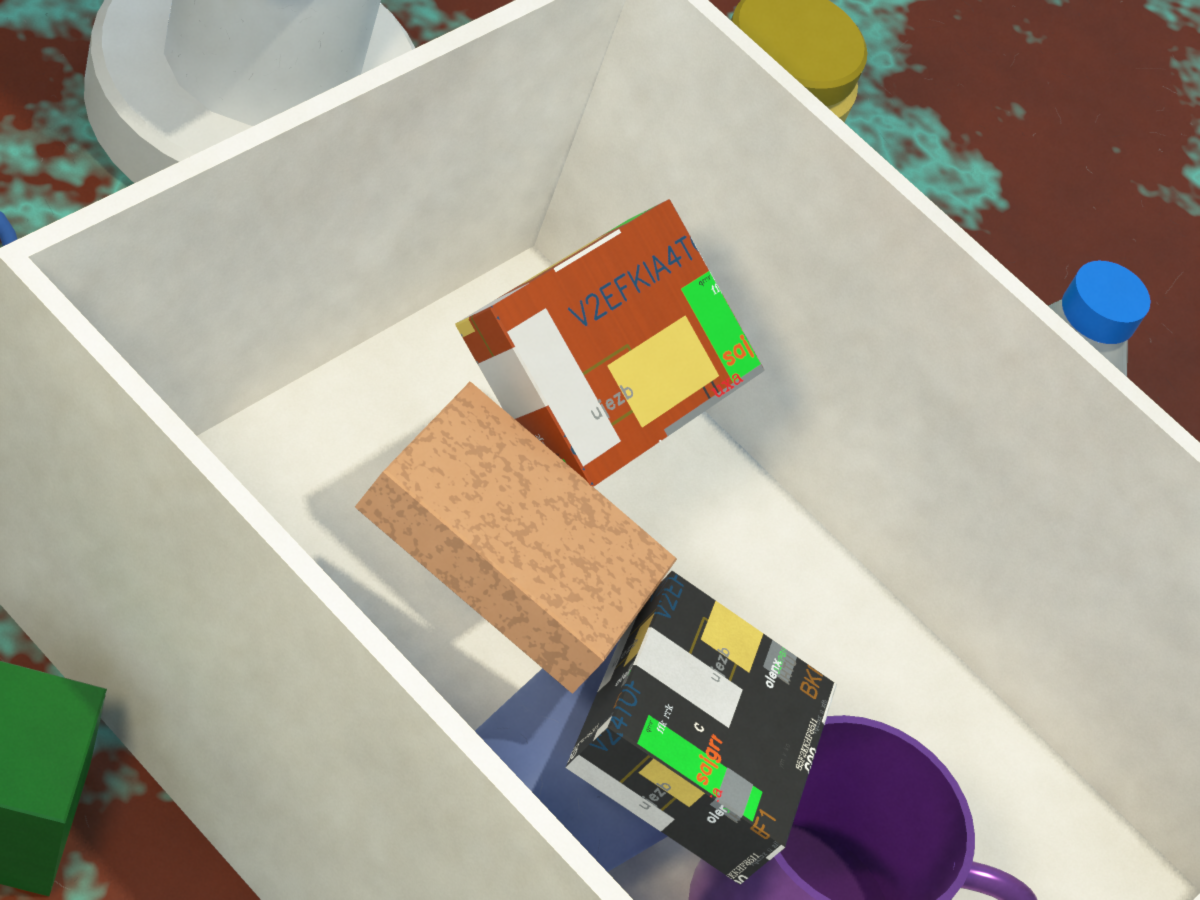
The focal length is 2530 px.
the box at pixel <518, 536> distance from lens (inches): 32.6
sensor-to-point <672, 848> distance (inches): 36.4
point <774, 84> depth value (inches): 37.1
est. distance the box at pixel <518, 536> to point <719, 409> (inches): 9.4
